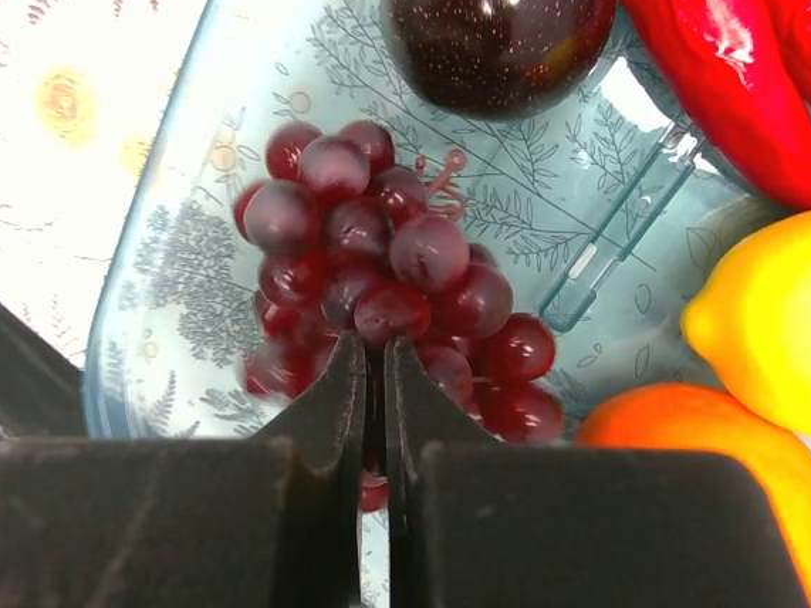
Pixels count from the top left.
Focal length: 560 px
<question>Scanning the photo from the right edge inward, does the dark purple fruit seen at (499, 12) show up earlier than the orange seen at (665, 415)?</question>
<answer>no</answer>
<question>If the image is turned a quarter turn counterclockwise, does the orange seen at (665, 415) end up lower or higher than the dark purple fruit seen at (499, 12)?</question>
<answer>higher</answer>
<question>Reading the photo row by row from the top, which of the orange seen at (665, 415) or the dark purple fruit seen at (499, 12) would you reach first?</question>
<answer>the dark purple fruit</answer>
